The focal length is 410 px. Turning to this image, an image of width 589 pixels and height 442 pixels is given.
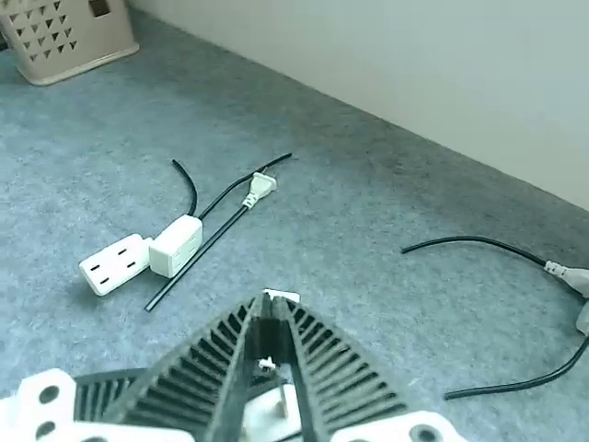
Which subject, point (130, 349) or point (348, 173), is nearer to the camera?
point (130, 349)

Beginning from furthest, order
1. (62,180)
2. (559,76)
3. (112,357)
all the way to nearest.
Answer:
(62,180) → (559,76) → (112,357)

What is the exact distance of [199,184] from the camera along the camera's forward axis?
1.327 feet

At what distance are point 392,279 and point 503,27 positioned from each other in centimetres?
23.6

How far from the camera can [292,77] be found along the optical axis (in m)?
0.528

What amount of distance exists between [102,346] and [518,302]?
1.046 ft

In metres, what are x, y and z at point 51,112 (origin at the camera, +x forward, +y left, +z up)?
(0.469, 0.284, 0.123)

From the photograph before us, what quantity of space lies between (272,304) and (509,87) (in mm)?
366

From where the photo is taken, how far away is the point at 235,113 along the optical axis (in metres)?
0.476

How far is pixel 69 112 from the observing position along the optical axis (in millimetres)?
468

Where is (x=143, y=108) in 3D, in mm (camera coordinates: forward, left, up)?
(478, 185, 130)

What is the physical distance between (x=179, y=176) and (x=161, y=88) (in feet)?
0.510

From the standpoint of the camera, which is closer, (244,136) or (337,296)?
(337,296)

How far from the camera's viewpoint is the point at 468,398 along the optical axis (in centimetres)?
28.5

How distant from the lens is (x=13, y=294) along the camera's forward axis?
32.4 cm

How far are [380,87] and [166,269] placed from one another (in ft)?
0.993

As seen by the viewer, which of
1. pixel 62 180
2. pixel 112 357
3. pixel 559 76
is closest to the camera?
pixel 112 357

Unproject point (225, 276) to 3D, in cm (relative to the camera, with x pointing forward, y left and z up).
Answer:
(33.9, 6.5, -4.5)

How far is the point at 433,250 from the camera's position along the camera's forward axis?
36.3 centimetres

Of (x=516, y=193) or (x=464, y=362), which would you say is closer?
(x=464, y=362)

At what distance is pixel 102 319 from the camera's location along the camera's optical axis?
313 mm

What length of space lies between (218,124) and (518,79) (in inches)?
11.91

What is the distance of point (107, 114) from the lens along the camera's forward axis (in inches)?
18.46
